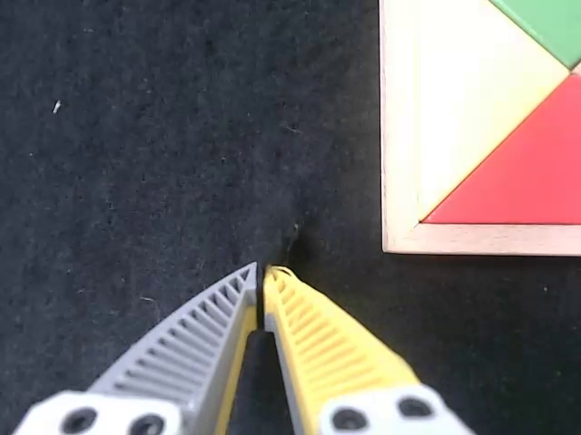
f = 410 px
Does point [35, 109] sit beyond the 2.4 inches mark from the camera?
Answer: yes
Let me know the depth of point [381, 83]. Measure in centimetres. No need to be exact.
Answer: 14
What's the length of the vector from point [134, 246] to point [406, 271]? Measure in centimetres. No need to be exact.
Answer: 9
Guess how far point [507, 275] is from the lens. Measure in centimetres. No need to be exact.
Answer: 13
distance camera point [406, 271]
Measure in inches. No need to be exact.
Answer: 5
